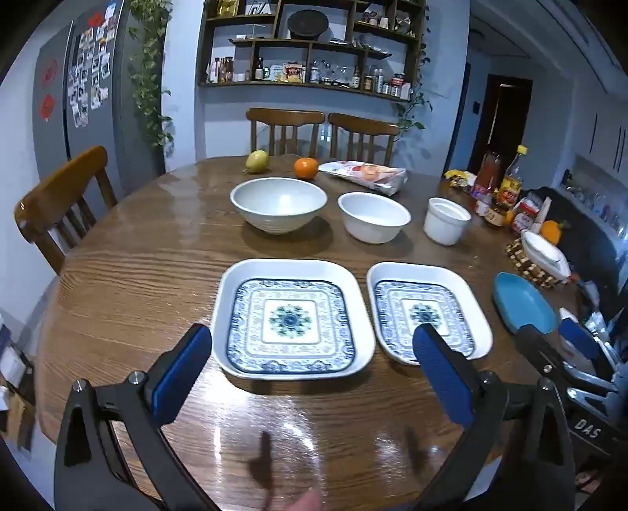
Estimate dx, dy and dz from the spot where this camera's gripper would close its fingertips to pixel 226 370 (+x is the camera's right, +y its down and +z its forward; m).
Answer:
(-0.069, 0.053, 0.032)

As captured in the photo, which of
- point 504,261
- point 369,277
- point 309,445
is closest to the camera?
point 309,445

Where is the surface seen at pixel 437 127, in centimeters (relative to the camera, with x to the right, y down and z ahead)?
(86.7, -91.5, 137.3)

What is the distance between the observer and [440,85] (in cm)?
116.0

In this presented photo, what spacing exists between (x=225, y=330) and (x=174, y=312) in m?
0.066

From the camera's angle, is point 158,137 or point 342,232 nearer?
point 342,232

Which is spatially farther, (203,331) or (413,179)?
(413,179)

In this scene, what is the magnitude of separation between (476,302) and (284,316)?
0.213 meters

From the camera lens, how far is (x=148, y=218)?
364mm

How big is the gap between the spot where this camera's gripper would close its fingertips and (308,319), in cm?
9.6

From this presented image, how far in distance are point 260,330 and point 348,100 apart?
4.936 feet

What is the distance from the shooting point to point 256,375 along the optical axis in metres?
0.166

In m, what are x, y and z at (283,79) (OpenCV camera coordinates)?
(-0.181, -0.993, 1.071)

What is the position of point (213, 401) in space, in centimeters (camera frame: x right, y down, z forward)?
(-8.0, 11.3, 15.1)

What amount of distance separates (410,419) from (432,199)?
328 millimetres

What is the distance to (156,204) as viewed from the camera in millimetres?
409

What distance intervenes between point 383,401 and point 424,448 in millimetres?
55

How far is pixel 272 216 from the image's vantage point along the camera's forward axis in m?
0.287

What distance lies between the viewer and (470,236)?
1.221 ft

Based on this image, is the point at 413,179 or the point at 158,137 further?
the point at 158,137

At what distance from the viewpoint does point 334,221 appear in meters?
0.372

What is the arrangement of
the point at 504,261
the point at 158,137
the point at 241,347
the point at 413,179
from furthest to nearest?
the point at 158,137, the point at 413,179, the point at 504,261, the point at 241,347

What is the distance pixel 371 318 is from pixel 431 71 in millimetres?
1713

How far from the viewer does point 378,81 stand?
1087mm

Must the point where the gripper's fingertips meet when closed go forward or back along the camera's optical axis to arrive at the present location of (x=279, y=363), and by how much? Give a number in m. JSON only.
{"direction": "forward", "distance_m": 0.055}

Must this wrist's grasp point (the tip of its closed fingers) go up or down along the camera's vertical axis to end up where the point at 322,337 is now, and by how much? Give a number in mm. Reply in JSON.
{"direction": "down", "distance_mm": 37}

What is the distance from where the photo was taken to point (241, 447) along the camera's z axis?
12.5cm
